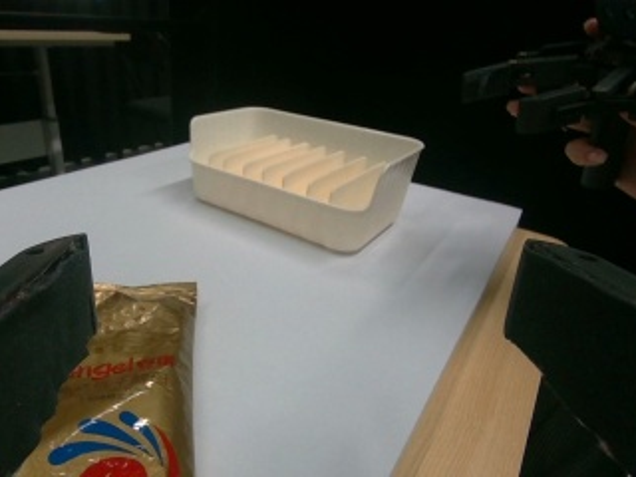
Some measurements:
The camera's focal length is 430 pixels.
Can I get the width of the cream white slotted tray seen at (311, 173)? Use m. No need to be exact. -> Around 0.24 m across.
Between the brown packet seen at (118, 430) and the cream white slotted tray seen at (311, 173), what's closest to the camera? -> The brown packet sits closer.
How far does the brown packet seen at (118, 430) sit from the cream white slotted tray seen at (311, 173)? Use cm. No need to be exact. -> About 32 cm.
